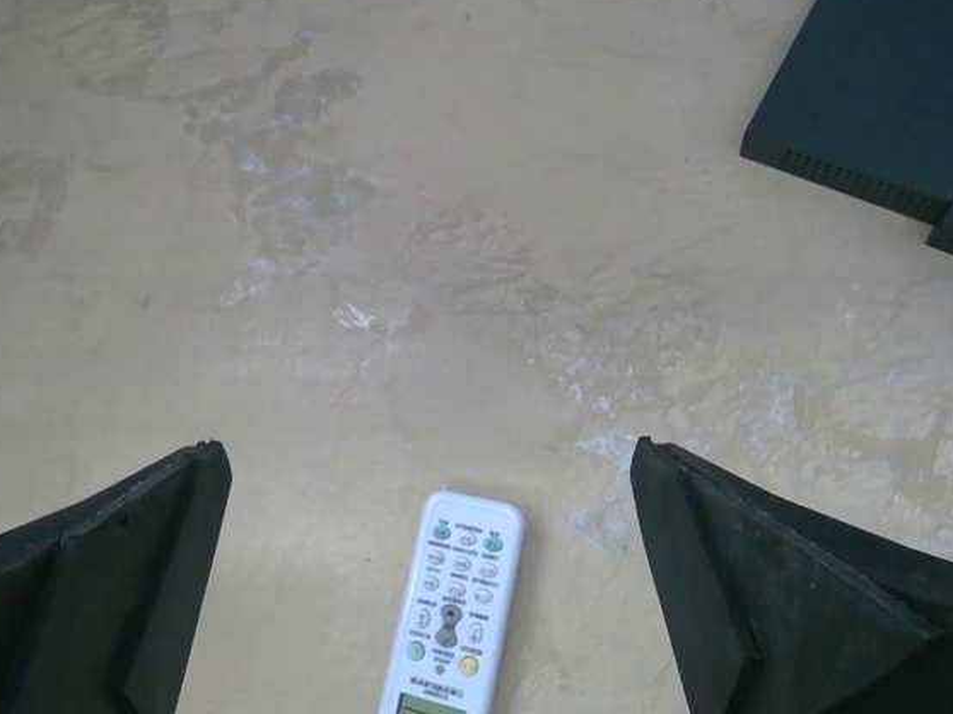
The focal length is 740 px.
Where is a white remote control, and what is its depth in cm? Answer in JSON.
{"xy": [472, 526], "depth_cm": 34.8}
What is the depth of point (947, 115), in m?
0.357
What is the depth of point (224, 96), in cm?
50.1
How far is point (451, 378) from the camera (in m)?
0.397
